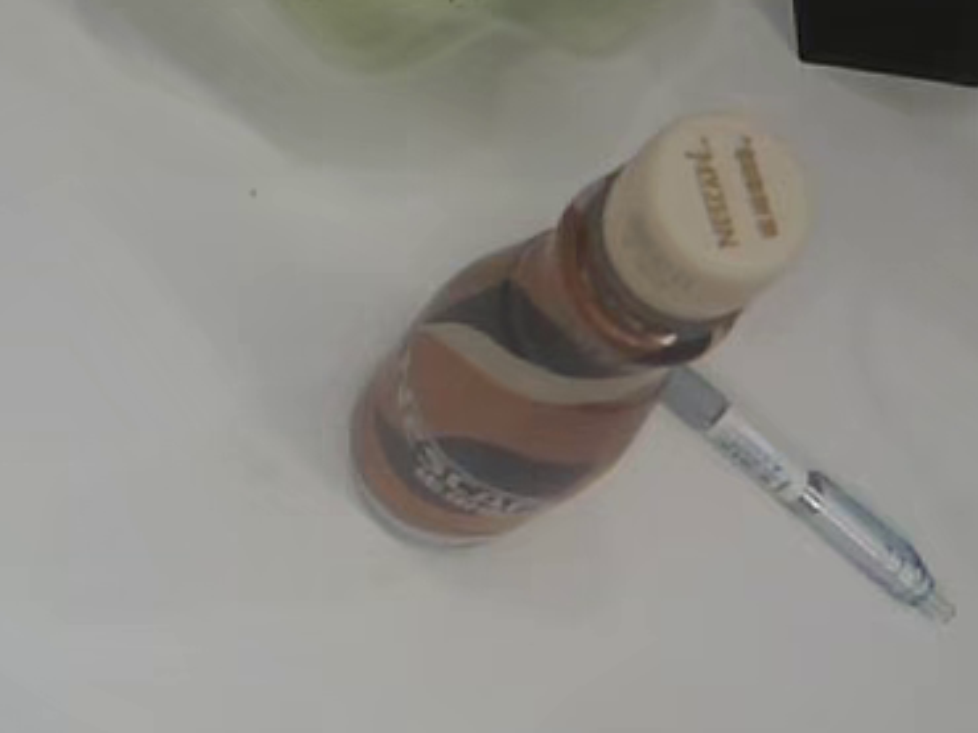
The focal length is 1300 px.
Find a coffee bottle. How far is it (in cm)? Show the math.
Location: (522, 385)
Opposite edges: (502, 252), (654, 403)
Apparent size = √((654 - 502)² + (403 - 252)²) = 214 px
Real size ≈ 4.4 cm
Depth = focal length · real size / apparent size = 1300 · 4.4 / 214 = 26.7 cm
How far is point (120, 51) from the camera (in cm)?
37.0
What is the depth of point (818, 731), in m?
0.384
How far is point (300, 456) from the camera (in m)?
0.358
